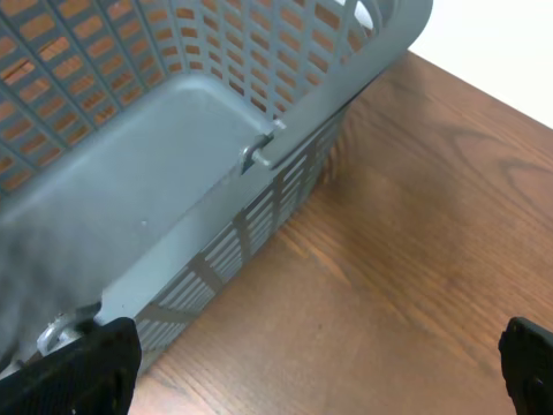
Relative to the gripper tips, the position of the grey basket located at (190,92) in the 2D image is higher.
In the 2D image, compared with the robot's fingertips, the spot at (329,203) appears higher.
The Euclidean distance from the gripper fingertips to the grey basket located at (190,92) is 444 mm.
